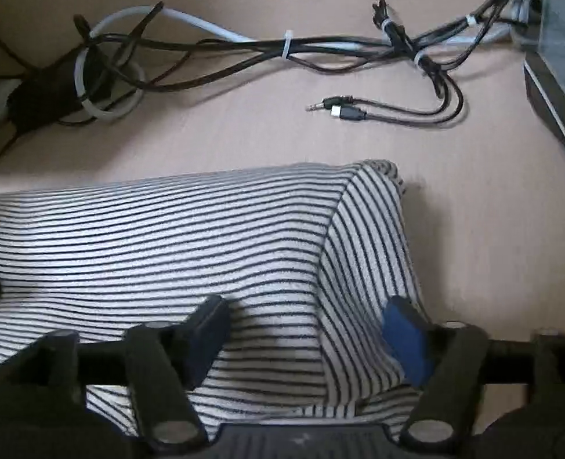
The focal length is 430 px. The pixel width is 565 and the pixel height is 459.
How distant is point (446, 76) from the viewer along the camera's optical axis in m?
0.294

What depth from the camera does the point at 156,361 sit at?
81 mm

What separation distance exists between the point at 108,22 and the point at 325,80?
0.627ft

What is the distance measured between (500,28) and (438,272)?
0.229m

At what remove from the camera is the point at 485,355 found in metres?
0.080

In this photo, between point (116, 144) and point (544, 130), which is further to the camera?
point (116, 144)

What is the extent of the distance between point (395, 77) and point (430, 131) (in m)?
0.071

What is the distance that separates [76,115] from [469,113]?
1.159ft

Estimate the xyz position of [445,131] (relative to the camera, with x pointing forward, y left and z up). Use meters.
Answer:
(0.272, -0.110, 0.065)

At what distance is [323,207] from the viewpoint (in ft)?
0.517

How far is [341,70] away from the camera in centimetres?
33.7

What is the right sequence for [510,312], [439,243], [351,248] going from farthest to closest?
1. [439,243]
2. [510,312]
3. [351,248]

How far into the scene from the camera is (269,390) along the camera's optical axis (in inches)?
5.29

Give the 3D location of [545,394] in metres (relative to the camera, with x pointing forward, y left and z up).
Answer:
(0.061, -0.045, -0.029)

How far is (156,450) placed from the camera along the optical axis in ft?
0.186

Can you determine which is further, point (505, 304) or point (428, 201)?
point (428, 201)

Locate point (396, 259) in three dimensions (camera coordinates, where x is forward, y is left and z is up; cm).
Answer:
(14.8, -4.0, -1.1)

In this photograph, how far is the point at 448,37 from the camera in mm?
301

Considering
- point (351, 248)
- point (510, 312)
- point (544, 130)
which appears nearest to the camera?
point (351, 248)

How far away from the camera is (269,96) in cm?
33.7

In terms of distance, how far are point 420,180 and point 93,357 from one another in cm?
21.3

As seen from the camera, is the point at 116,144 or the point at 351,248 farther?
the point at 116,144

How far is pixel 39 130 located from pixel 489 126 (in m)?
0.412
